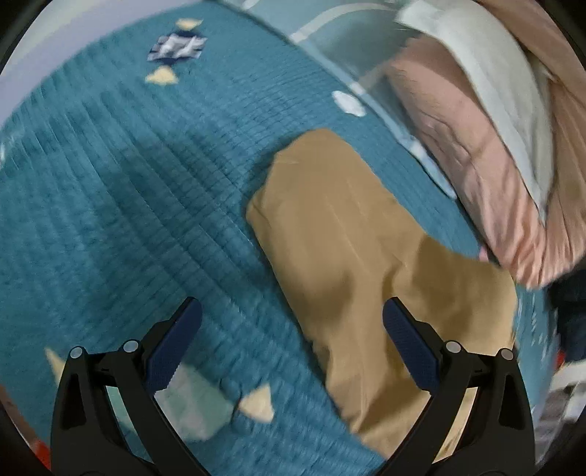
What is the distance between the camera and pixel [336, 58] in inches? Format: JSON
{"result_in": 8.5}
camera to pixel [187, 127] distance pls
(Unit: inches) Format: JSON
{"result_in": 5.2}
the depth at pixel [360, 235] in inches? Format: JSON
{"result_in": 6.2}
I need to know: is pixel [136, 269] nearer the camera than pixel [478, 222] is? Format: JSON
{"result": true}
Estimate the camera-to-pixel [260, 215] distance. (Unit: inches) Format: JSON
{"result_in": 5.3}
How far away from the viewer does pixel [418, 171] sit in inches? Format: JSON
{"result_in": 8.1}
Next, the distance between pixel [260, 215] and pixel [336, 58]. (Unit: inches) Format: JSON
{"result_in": 9.4}
